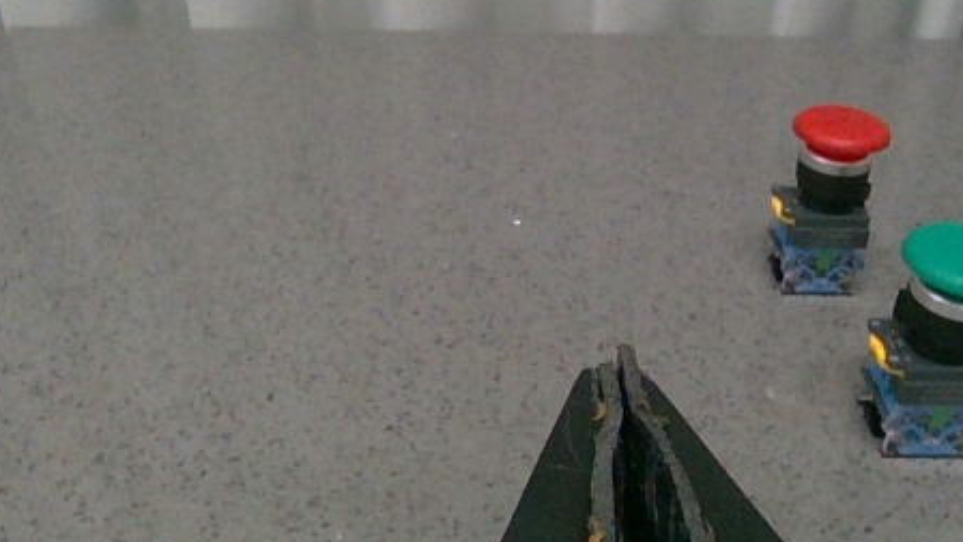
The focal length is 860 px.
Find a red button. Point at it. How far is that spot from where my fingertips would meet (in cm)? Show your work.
Where the fingertips would meet: pixel (594, 385), depth ≈ 10.2 cm
Red button: pixel (837, 132), depth ≈ 34.2 cm
Forward = object depth - fingertip depth = 34.2 - 10.2 = 24.0 cm
Right of the fingertips ≈ 11.8 cm
Down from the fingertips ≈ -5.0 cm
Total distance = √(forward² + right² + down²) = √(24.0² + 11.8² + (-5.0)²) = 27.2 cm
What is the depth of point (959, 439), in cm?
28.8
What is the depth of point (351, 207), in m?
0.437
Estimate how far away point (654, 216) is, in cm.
43.2
